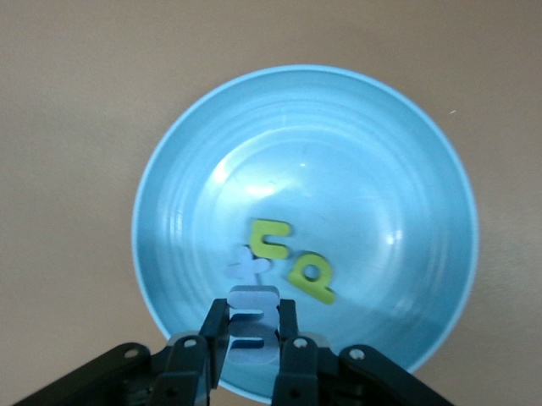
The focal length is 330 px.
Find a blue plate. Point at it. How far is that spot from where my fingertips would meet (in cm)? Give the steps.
Where the fingertips would meet: pixel (253, 330), depth ≈ 16.4 cm
Blue plate: pixel (317, 151), depth ≈ 20.6 cm
Forward = object depth − fingertip depth = 20.6 − 16.4 = 4.2 cm
Right of the fingertips ≈ 3.8 cm
Down from the fingertips ≈ -9.7 cm
Straight-line distance = √(forward² + right² + down²) = √(4.2² + 3.8² + (-9.7)²) = 11.2 cm
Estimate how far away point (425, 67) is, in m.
0.208
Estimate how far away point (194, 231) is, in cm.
21.1
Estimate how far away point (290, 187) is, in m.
0.209
